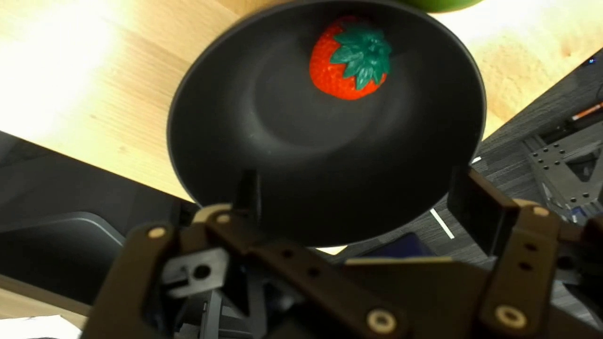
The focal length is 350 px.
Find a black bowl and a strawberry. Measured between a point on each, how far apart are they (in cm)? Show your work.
Black bowl: pixel (352, 159), depth ≈ 26.2 cm
Strawberry: pixel (352, 50), depth ≈ 19.0 cm
Gap across the image ≈ 5.9 cm
Depth gap = 26.2 - 19.0 = 7.2 cm
Total distance = √(gap across the image² + depth gap²) = √(5.9² + 7.2²) = 9.3 cm
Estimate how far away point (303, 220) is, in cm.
25.7
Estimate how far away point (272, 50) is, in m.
0.213
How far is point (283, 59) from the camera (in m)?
0.219
